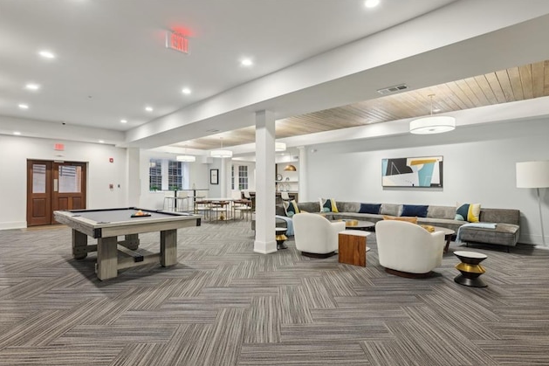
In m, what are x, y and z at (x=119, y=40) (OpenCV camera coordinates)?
(-1.99, -1.82, 3.66)

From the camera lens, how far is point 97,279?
3908mm

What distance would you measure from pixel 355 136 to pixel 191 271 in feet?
20.3

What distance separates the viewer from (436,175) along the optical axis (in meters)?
7.57

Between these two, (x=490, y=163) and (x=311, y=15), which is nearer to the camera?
(x=311, y=15)

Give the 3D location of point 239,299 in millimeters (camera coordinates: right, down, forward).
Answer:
(-399, 1328, 3264)

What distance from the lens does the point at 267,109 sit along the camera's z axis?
5.32m

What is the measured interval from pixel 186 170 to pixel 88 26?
11.5 m

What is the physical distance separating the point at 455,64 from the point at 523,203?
4828mm

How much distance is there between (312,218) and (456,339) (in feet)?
9.01

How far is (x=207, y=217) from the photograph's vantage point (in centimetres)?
1096

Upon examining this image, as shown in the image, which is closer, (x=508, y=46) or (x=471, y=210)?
(x=508, y=46)

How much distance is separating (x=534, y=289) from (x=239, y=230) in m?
6.20

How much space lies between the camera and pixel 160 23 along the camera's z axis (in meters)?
3.27

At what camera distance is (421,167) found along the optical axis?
25.8ft

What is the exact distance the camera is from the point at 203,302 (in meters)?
3.18

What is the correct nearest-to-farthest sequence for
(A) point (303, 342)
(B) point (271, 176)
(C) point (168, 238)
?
1. (A) point (303, 342)
2. (C) point (168, 238)
3. (B) point (271, 176)

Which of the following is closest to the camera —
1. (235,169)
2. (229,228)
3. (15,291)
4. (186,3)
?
(186,3)

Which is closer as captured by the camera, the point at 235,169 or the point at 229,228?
the point at 229,228

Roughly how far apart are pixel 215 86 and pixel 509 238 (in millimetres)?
6214

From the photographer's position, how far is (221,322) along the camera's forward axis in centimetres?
271

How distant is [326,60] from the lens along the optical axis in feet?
13.0

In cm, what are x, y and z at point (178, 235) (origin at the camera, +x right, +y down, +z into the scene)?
(-240, 131, 713)
